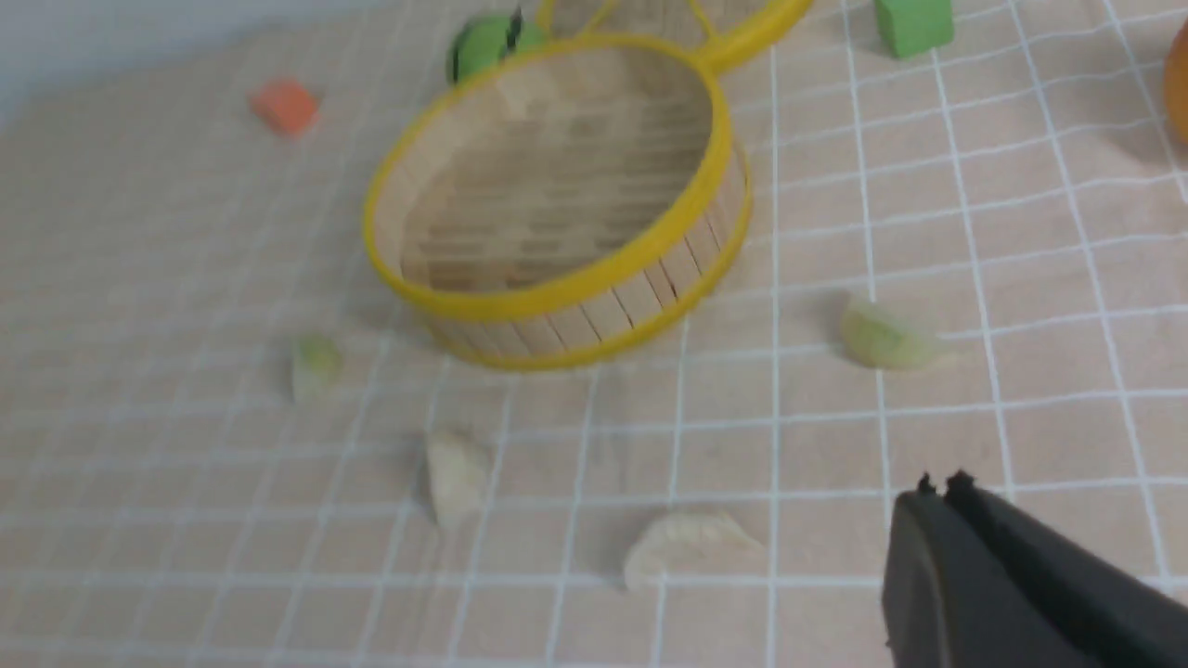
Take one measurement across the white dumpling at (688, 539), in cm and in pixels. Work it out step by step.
Actual size ≈ 5.2 cm
Edges: (626, 559), (738, 524)
Size in the image = sqrt((738 - 626)^2 + (559 - 524)^2) = 117 px
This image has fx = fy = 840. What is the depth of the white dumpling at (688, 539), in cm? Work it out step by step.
Distance from the camera = focal length * actual size / size in the image = 840 * 5.2 / 117 = 37.3 cm
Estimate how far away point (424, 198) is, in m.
0.556
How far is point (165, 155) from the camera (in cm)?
78.9
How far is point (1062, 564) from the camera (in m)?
0.090
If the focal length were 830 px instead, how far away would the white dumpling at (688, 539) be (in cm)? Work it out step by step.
Distance from the camera = focal length * actual size / size in the image = 830 * 5.2 / 117 = 36.9 cm
